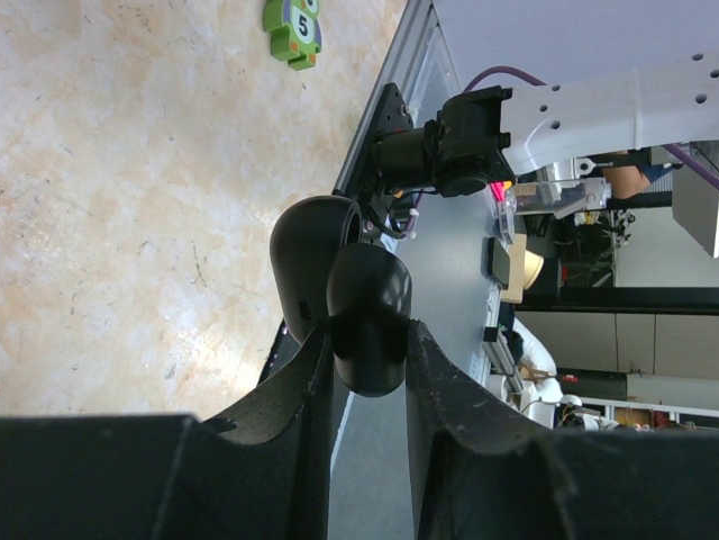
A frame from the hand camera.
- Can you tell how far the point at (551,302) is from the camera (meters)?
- Maybe 4.160 meters.
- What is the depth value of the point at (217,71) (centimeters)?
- It's 33.5 centimeters away.
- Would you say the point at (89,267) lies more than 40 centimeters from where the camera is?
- Nope.
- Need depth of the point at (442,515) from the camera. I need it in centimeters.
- 7.6 centimeters or so.
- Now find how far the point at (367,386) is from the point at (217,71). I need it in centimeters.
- Best guess: 27.9 centimeters.
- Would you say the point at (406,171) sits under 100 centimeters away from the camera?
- Yep.
